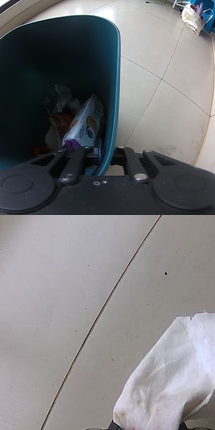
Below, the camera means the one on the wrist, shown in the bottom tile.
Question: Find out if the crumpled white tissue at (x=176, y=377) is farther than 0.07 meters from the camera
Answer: Yes.

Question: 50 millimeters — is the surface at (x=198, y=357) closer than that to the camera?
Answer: No.

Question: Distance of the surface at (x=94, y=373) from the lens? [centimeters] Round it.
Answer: About 22 centimeters.

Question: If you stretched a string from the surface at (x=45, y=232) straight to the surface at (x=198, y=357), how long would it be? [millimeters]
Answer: About 266 millimeters.

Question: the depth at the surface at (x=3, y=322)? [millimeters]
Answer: About 274 millimeters.

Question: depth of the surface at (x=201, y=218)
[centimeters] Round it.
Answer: About 25 centimeters.

